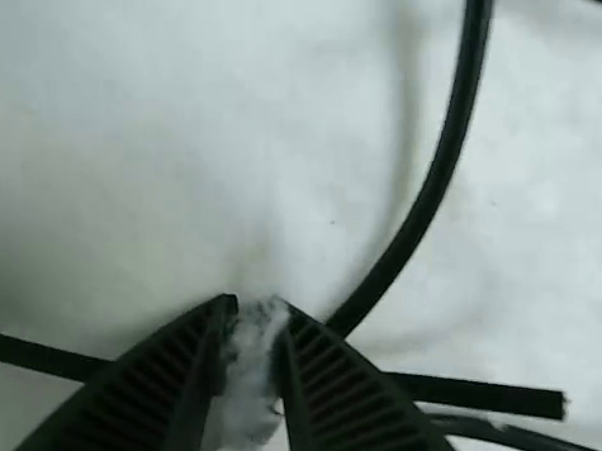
The point at x=406, y=184 lies at roughly 0.106 m from the camera.
The range from the camera to the point at x=171, y=419 is 0.093 m.
In this image, the depth of the point at x=483, y=161 is roughly 0.105 m.
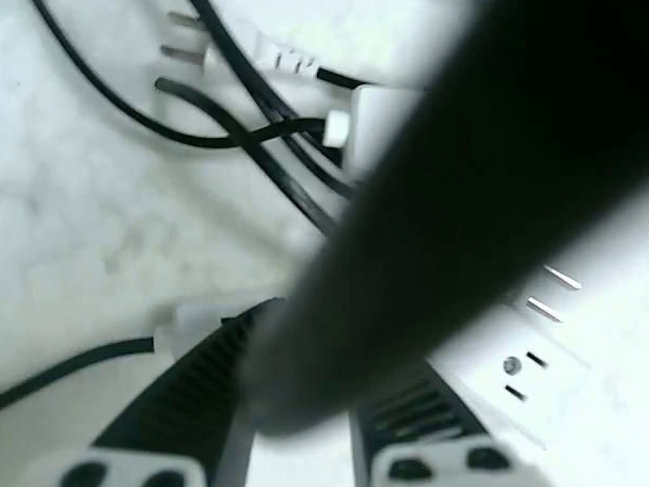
The point at x=149, y=284 lies at roughly 0.164 m from the camera.
The range from the camera to the outlet socket at pixel x=509, y=364 is 0.150 m.
In this image, the depth of the point at x=168, y=38 is roughly 0.169 m.
